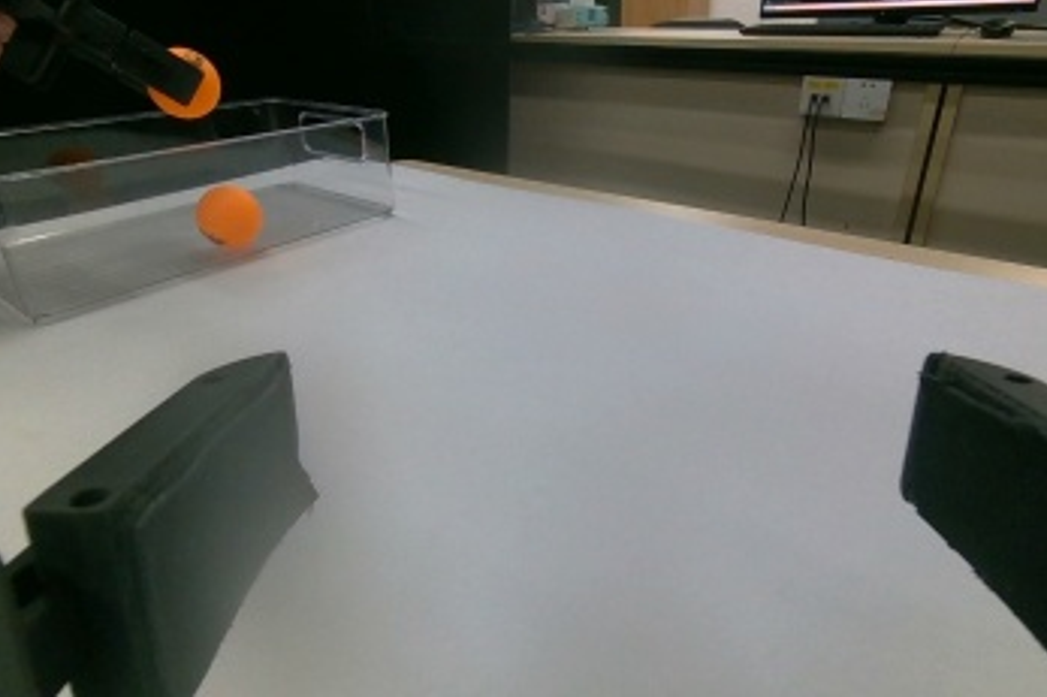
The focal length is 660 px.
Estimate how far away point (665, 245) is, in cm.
43.6
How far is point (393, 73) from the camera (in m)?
1.198
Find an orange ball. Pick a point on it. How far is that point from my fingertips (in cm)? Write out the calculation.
Where the fingertips would meet: pixel (591, 372), depth ≈ 11.2 cm
Orange ball: pixel (230, 212), depth ≈ 40.0 cm
Ahead = object depth − fingertip depth = 40.0 − 11.2 = 28.8 cm
Right of the fingertips ≈ -19.7 cm
Down from the fingertips ≈ -8.1 cm
Total distance = √(ahead² + right² + down²) = √(28.8² + (-19.7)² + (-8.1)²) = 35.8 cm
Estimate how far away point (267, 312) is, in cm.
35.7
